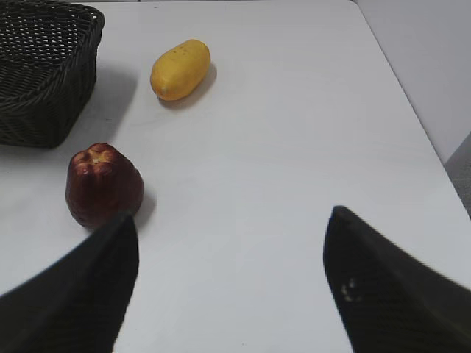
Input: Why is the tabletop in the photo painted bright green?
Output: The tabletop is actually white, not green.
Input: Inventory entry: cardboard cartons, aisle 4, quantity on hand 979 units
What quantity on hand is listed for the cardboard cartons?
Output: 979 units
Input: my fingertips and the apple @ column 103, row 184, less than 50 cm apart? (yes/no)
Output: yes
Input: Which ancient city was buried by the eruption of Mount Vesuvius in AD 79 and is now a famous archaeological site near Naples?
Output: Pompeii
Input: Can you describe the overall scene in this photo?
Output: A mostly empty white tabletop holds a dark red, apple-like fruit and a yellow, oval fruit-like item. Part of a black basket shows at the upper left. Dark, blurry shapes, probably parts of the gripper, poke in from the bottom edge.
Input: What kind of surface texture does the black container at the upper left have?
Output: It has a woven or mesh-like texture.
